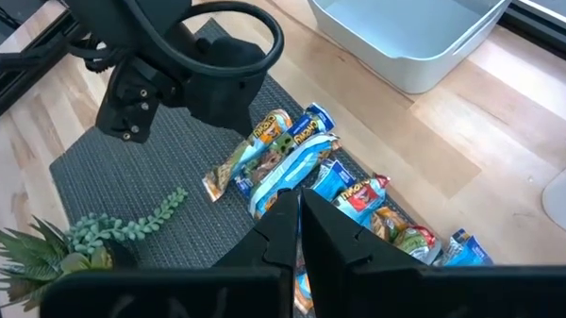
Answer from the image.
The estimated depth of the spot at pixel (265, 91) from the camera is 40.5 centimetres.
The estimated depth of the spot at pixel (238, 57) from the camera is 21.7 centimetres.
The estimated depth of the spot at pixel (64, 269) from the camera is 31.6 centimetres.
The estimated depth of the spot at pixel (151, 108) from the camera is 24.2 centimetres.
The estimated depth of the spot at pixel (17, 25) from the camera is 134.6 centimetres.
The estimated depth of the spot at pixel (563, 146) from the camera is 29.1 centimetres.
